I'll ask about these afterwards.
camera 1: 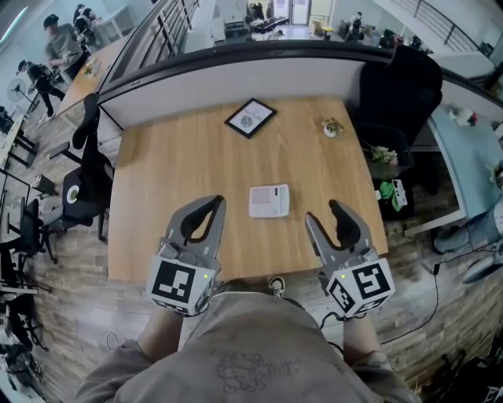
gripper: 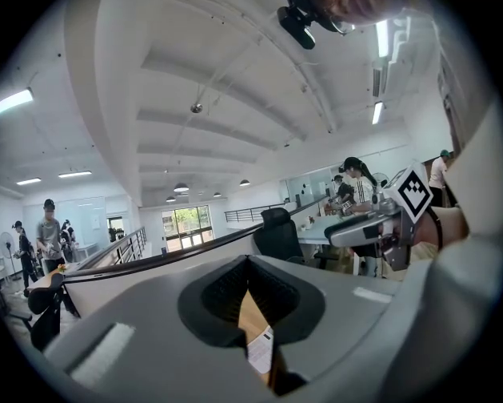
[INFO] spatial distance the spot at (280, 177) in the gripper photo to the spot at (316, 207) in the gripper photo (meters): 3.51
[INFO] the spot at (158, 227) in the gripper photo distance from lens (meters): 5.29
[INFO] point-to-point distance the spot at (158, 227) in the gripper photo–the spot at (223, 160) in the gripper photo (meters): 4.87
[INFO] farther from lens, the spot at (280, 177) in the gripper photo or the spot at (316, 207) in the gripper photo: spot at (280, 177) in the gripper photo
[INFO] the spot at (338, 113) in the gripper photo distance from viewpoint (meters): 2.92
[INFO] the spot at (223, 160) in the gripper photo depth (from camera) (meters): 5.47
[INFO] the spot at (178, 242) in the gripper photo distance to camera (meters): 5.56
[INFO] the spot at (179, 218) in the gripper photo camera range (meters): 5.66
